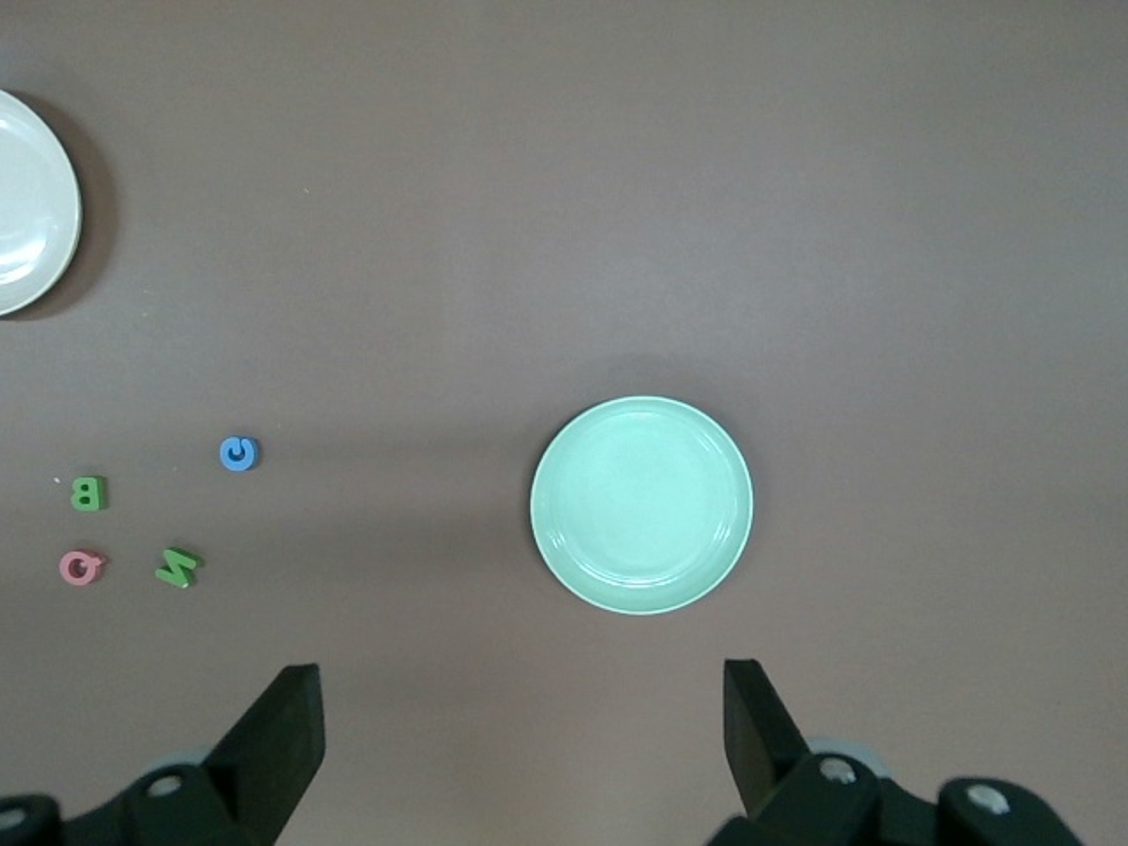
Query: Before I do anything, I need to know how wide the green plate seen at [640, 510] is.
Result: The green plate seen at [640, 510] has a width of 196 mm.
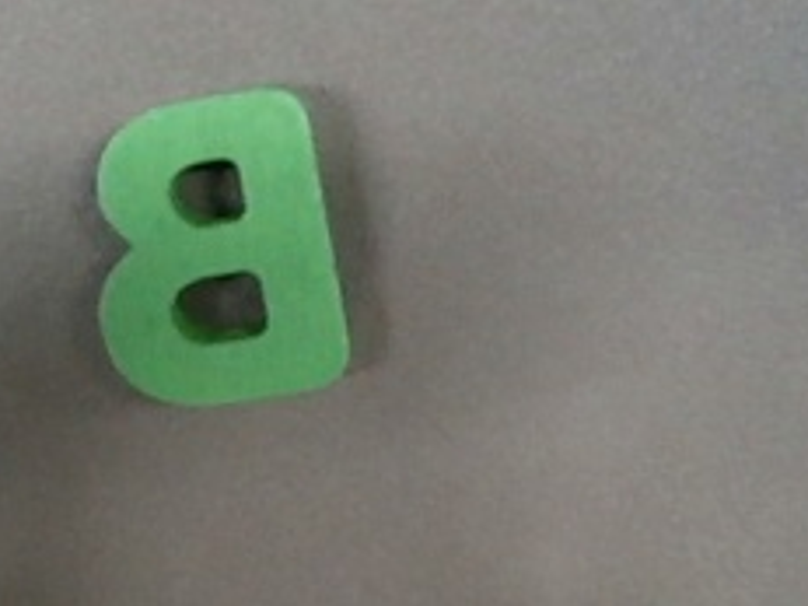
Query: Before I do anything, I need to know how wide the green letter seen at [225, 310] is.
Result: The green letter seen at [225, 310] has a width of 22 mm.
